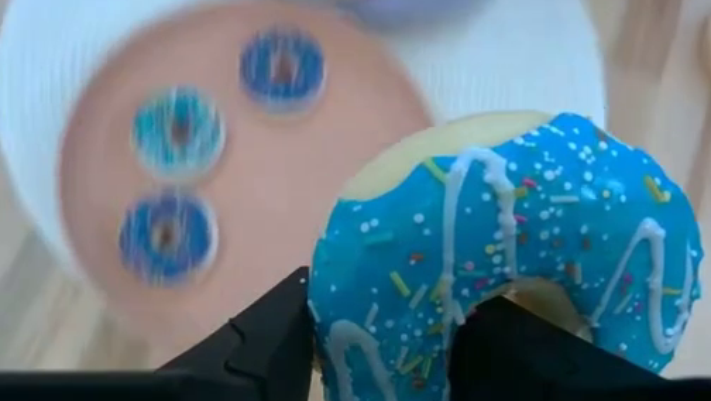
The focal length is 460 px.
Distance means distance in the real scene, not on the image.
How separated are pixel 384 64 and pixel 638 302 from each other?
203mm

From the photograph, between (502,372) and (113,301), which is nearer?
(502,372)

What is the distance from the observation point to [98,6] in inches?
10.25

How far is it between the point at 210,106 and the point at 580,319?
20.5 cm

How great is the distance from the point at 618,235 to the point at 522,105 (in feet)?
0.752

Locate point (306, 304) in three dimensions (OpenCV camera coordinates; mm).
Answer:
(-9, 19, 85)

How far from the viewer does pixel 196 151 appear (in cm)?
23.2

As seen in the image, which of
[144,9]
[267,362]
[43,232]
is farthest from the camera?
[144,9]

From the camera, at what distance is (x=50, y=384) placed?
3.4cm

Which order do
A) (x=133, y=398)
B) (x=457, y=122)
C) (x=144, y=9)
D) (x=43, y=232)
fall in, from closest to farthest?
(x=133, y=398) → (x=457, y=122) → (x=43, y=232) → (x=144, y=9)

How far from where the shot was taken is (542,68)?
29.8cm

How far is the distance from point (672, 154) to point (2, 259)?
15.65 inches

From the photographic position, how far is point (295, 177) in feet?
0.825

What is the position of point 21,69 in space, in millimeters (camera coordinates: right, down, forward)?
(-185, -73, 245)

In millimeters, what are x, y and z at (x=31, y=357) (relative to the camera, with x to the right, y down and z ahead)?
(-161, 78, 217)

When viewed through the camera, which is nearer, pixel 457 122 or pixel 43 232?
pixel 457 122

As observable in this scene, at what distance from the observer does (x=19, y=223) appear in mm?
230

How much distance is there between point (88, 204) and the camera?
0.218 meters

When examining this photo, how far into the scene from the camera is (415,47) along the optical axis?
0.287 metres

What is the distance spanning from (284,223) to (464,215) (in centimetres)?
18.0

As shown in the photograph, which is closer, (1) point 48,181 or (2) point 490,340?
(2) point 490,340

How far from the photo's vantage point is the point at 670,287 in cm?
8.5

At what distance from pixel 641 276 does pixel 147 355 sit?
0.221 meters
